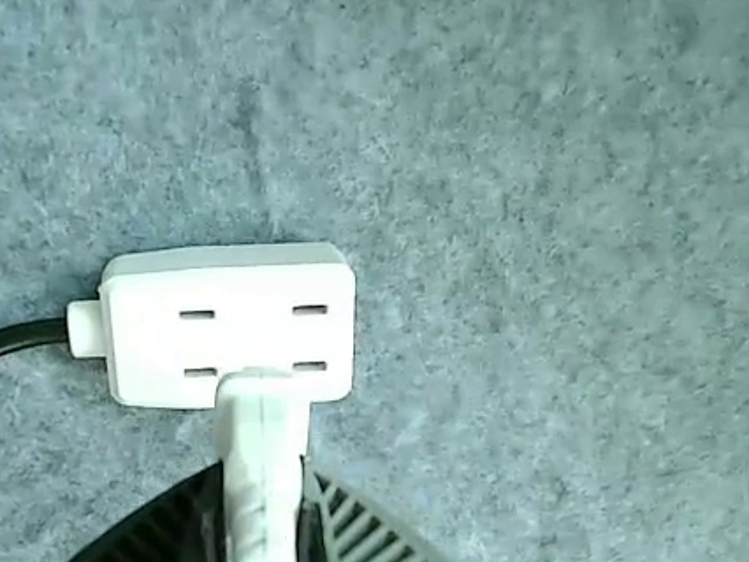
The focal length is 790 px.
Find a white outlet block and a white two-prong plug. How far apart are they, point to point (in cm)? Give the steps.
White outlet block: pixel (229, 309), depth ≈ 15.1 cm
White two-prong plug: pixel (257, 424), depth ≈ 12.1 cm
Offset in the image plane ≈ 2.1 cm
Depth offset = 15.1 - 12.1 = 3.0 cm
Straight-line distance = sqrt(offset in the image plane^2 + depth offset^2) = sqrt(2.1^2 + 3.0^2) = 3.7 cm
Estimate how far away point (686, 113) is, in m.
0.180
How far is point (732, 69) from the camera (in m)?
0.179
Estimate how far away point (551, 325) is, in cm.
19.2
